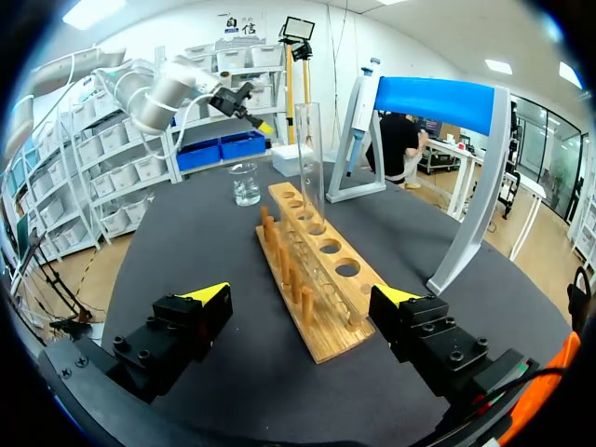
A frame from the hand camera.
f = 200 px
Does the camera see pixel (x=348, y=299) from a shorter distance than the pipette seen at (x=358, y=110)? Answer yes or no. Yes.
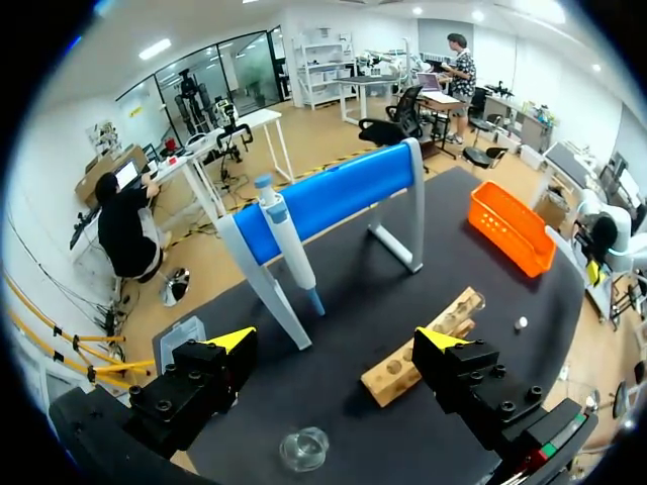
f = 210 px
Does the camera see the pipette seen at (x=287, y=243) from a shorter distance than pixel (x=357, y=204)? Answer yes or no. Yes.
